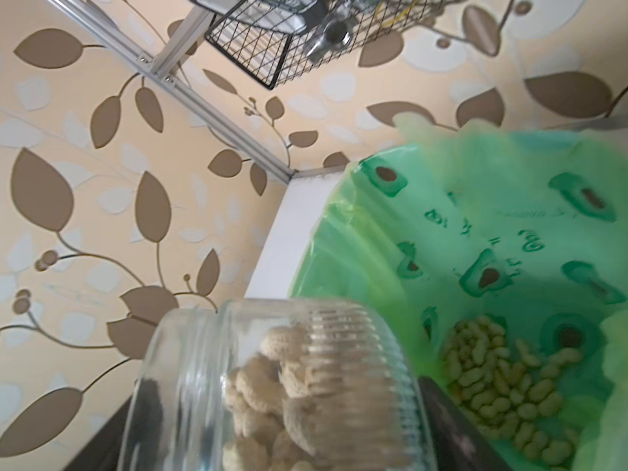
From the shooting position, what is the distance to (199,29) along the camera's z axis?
0.53 metres

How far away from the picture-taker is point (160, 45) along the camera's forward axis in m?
0.63

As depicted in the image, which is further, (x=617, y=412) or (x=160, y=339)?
(x=617, y=412)

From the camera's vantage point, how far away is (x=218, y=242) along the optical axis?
2.744 ft

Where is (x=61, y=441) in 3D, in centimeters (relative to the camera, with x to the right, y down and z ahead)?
(-51.1, 38.5, 64.7)

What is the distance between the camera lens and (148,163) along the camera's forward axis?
71.2cm

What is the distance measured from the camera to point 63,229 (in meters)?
0.62

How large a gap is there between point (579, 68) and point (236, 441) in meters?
0.53

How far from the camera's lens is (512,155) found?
23.5 centimetres

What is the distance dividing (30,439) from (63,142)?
0.54 meters

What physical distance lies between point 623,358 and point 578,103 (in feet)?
1.35

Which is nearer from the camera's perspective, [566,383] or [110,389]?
[566,383]

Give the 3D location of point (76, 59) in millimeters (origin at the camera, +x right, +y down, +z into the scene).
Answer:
(-487, -335, 607)

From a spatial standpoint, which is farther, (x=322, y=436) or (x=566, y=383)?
(x=566, y=383)

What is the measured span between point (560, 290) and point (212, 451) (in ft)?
1.29

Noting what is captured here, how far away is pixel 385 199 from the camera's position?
0.33 metres

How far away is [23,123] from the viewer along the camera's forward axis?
56.0cm
